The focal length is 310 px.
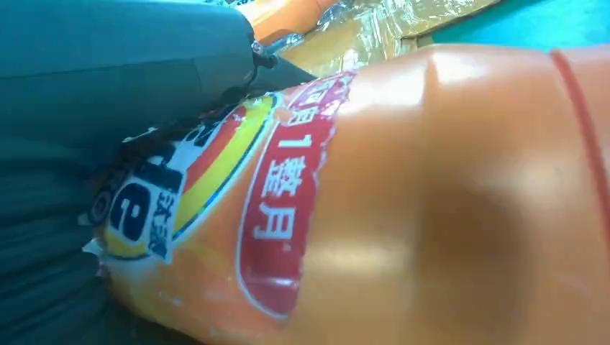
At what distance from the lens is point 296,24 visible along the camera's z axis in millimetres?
388

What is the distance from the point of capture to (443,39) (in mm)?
229

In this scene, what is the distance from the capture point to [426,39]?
238 mm
